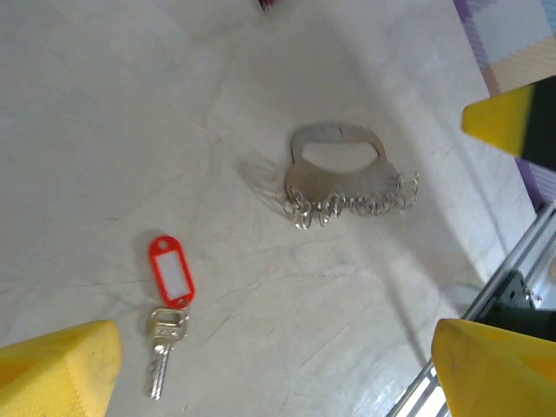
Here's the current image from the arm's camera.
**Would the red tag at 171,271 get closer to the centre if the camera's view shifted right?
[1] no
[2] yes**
[1] no

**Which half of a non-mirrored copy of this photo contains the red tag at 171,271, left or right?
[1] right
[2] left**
[2] left

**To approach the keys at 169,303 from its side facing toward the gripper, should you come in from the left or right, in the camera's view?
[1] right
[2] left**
[1] right

